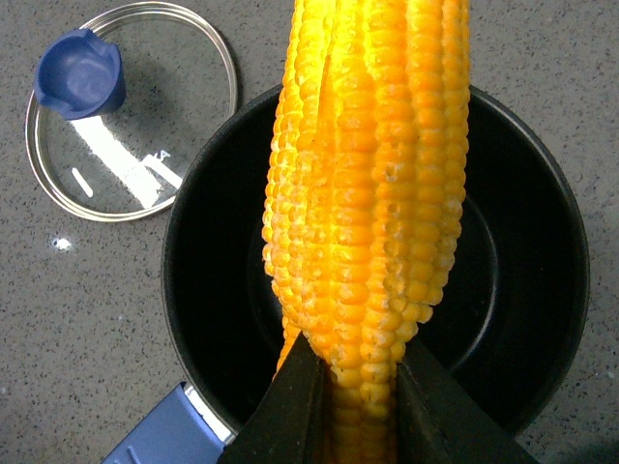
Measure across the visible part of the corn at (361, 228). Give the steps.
Physical size ≈ 4.6 cm
Endpoints: (264, 222), (459, 235)
Size in pixels = √((459 − 264)² + (235 − 222)²) = 195 px
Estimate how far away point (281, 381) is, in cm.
7.3
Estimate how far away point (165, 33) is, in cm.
29.8
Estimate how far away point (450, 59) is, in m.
0.084
